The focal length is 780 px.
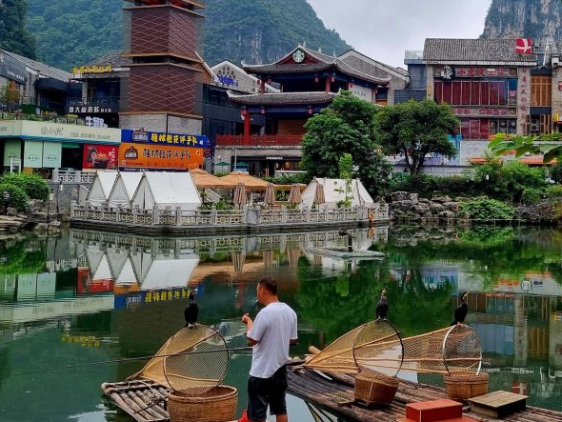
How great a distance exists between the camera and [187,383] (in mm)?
7123

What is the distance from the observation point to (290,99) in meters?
46.9

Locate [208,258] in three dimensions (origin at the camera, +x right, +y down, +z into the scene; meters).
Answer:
(-1.98, 1.31, 22.21)

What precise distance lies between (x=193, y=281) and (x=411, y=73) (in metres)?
35.5

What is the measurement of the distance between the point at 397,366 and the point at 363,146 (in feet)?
98.6

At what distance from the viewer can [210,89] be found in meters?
47.4

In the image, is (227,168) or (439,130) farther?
(227,168)

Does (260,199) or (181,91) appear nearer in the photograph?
(260,199)

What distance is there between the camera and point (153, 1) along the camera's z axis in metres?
44.2

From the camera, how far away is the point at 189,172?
31.3m

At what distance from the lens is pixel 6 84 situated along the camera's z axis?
46.5m

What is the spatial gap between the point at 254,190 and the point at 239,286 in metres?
17.7

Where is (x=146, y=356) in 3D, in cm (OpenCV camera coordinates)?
(-163, 178, 997)

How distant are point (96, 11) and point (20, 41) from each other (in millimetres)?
21680

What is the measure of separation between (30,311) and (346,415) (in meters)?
8.46

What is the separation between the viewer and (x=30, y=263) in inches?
811

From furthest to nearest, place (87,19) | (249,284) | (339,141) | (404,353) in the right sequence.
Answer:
(87,19) > (339,141) > (249,284) > (404,353)

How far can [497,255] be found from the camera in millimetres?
24271

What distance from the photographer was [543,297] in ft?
52.8

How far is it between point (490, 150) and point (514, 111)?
45.7 metres

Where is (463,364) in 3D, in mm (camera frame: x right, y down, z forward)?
(1774, 1492, 7520)

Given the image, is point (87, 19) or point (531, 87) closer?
point (531, 87)

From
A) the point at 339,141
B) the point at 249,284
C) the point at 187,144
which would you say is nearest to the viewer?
the point at 249,284
